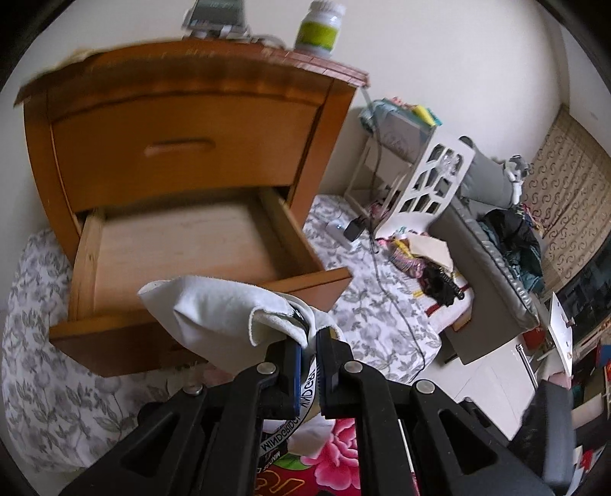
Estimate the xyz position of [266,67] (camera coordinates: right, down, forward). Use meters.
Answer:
(-0.046, -0.239, 0.210)

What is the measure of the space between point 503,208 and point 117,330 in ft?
6.84

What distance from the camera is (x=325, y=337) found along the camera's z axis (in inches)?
3.82

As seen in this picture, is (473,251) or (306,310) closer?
(306,310)

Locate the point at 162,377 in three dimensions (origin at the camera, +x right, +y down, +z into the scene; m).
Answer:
(-0.276, 0.223, 0.354)

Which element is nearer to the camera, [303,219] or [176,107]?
[176,107]

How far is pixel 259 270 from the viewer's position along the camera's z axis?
0.38m

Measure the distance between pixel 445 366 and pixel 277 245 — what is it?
3.790 ft

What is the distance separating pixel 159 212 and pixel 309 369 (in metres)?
0.44

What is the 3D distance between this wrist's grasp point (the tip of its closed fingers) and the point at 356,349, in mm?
445

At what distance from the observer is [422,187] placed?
0.76 m

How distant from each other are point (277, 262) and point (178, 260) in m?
0.17

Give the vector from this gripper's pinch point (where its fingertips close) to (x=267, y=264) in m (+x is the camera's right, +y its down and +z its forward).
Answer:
(-0.063, -0.031, 0.265)

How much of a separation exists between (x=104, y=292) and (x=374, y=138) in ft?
3.01

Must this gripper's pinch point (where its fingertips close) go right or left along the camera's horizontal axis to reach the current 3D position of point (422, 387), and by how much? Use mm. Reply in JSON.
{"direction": "right", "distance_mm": 38}

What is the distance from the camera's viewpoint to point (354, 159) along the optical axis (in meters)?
0.88

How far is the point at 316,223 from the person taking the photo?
0.78 metres

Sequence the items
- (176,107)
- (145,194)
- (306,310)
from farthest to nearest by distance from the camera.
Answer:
(145,194) → (176,107) → (306,310)

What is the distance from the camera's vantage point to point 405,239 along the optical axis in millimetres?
835

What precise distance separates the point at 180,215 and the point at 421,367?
0.69m

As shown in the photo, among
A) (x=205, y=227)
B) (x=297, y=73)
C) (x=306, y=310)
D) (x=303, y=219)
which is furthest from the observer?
(x=303, y=219)

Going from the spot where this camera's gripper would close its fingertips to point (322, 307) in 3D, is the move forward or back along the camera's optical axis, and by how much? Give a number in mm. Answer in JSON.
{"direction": "forward", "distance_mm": 202}

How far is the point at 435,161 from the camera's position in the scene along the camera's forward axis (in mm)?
668

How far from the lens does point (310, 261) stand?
1.161 ft

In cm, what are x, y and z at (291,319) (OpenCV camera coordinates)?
(-0.6, 2.6, 10.6)

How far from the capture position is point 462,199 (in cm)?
97.6
